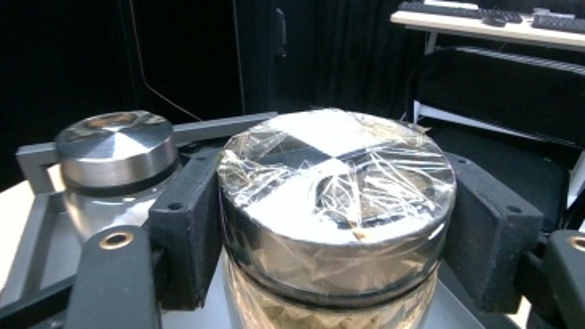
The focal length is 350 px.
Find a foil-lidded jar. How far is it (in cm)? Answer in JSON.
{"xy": [338, 176], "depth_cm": 8.1}
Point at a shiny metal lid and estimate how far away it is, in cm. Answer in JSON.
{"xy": [117, 149], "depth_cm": 15.6}
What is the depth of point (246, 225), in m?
0.07
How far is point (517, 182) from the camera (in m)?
1.05
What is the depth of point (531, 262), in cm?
6.7
